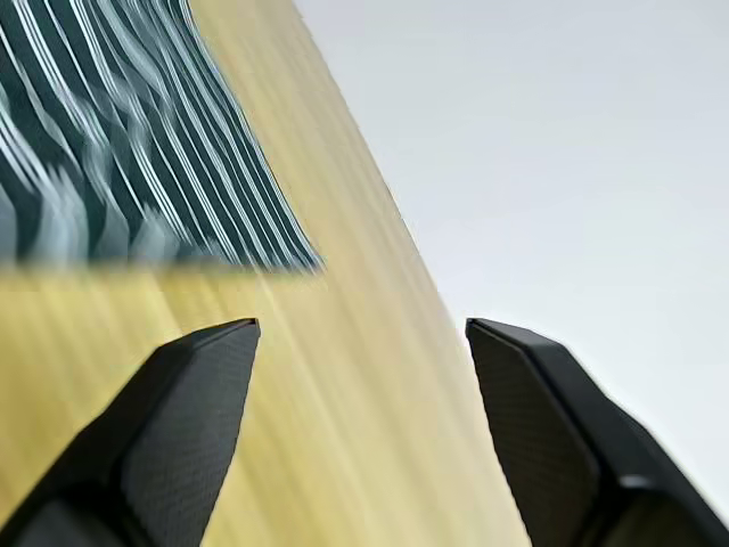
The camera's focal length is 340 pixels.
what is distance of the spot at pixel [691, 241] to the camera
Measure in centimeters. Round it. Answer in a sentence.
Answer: The distance between the lens and the spot at pixel [691, 241] is 58 cm.
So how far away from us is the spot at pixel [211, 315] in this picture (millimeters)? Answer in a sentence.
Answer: The camera is separated from the spot at pixel [211, 315] by 190 mm.
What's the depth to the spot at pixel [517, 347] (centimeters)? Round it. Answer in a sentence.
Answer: From the viewpoint of this photo, the spot at pixel [517, 347] is 7 cm away.
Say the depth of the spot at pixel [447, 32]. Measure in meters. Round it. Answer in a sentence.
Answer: Along the camera's viewing axis, the spot at pixel [447, 32] is 0.67 m out.
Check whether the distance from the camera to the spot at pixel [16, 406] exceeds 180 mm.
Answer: No.
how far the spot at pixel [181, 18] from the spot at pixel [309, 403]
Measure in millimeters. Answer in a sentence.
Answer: The direct distance between the spot at pixel [181, 18] and the spot at pixel [309, 403] works out to 360 mm.
